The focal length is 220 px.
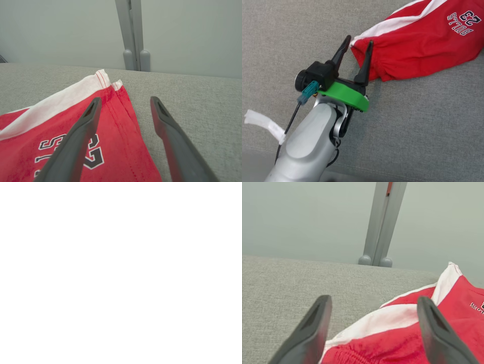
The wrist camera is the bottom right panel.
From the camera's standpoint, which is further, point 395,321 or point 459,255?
point 459,255

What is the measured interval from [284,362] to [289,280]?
0.754 feet

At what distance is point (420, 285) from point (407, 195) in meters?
0.347

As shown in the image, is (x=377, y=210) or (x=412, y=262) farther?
(x=412, y=262)

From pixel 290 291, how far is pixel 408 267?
514 millimetres

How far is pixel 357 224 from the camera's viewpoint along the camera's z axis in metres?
0.623

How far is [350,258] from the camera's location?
0.676 m

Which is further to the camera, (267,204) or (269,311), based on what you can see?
(267,204)

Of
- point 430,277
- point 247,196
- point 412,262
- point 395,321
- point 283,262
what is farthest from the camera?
point 412,262

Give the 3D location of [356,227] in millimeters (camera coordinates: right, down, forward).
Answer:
(-18, -129, 627)

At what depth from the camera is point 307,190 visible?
55.9 cm

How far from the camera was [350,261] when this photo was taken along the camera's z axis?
0.684 metres

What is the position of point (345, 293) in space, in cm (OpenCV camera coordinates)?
(-2.3, 2.7, 27.9)

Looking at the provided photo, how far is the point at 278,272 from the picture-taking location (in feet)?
0.990

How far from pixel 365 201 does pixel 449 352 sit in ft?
1.842

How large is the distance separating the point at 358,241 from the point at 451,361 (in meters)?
0.595

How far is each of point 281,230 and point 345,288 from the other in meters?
0.401

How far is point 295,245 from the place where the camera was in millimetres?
636

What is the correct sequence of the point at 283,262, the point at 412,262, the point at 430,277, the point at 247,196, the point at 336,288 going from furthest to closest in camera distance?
the point at 412,262 > the point at 247,196 > the point at 430,277 > the point at 283,262 > the point at 336,288

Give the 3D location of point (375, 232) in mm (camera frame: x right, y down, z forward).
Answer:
(38, -119, 640)

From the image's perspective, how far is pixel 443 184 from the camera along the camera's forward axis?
0.586 meters

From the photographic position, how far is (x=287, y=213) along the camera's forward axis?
0.584 metres

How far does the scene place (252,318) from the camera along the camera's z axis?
0.216 metres
